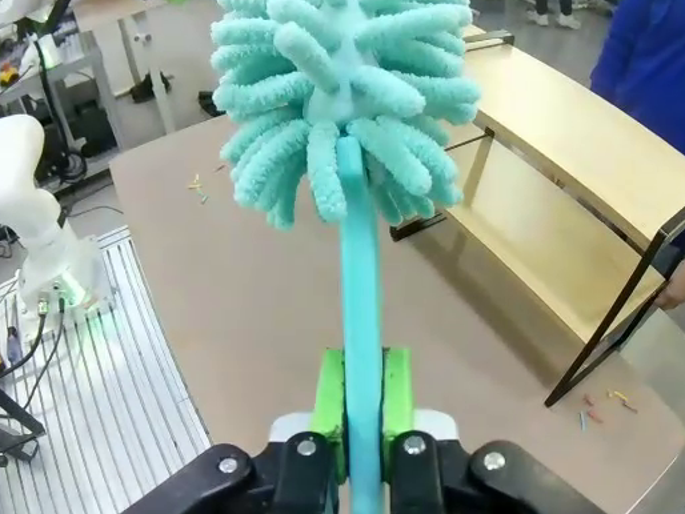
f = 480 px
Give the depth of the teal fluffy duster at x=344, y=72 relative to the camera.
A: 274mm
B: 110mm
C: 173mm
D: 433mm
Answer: B: 110mm
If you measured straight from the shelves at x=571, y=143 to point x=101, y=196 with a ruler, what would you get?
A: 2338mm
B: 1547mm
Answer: A: 2338mm
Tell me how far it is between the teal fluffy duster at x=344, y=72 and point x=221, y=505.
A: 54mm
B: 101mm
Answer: B: 101mm
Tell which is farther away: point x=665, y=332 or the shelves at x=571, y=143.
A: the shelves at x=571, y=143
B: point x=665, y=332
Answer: B: point x=665, y=332
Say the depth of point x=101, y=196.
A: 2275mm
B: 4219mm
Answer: A: 2275mm
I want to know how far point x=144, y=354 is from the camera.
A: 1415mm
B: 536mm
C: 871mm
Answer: C: 871mm
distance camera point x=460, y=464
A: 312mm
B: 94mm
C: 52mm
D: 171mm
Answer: B: 94mm
